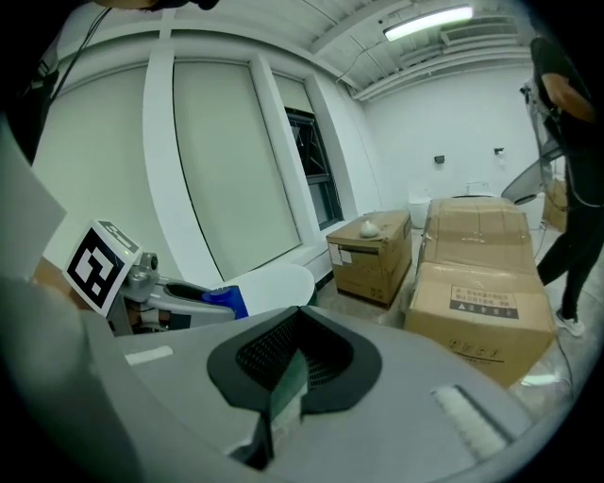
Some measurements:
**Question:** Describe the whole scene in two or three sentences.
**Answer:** A fisheye view shows a white-walled room with tall covered window panels on the left and a lit ceiling light above. Brown cardboard boxes sit on the floor, and a person in dark clothes stands at the right edge. In the foreground are grey and black gripper parts, with a black-and-white square marker off to the left.

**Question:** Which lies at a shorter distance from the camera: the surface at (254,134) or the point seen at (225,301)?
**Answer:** point seen at (225,301)

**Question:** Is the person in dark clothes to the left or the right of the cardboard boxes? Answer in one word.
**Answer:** Right

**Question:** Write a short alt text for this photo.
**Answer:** Wide-angle gripper view of a white room with cardboard boxes and a person standing at the side.

